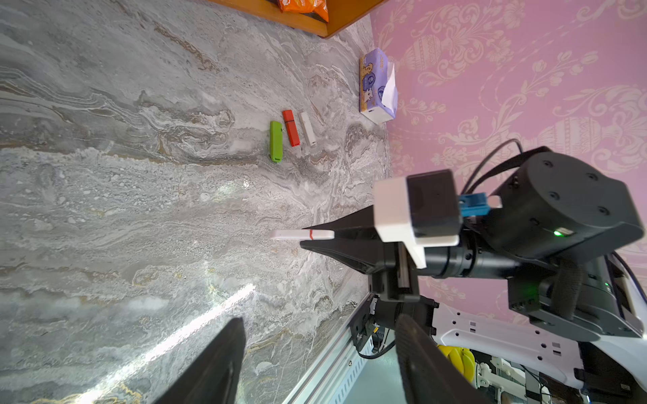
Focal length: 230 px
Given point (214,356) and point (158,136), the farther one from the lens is point (158,136).
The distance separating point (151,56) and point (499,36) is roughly 70.5 cm.
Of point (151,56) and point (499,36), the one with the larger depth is point (499,36).
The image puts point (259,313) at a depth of 31.9 cm.
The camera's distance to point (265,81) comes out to 34.7 cm.
